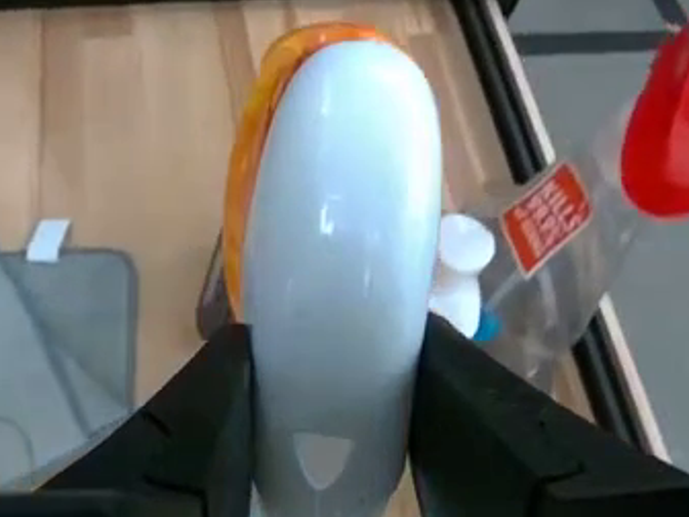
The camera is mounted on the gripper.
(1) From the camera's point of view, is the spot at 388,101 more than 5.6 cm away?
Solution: yes
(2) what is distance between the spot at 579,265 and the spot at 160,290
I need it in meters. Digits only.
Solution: 0.266
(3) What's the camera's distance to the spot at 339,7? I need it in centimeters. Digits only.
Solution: 57.1
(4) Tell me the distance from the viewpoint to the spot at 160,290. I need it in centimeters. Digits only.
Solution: 43.7
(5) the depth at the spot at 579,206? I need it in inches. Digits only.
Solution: 11.0
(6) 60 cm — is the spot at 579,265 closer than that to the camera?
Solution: yes
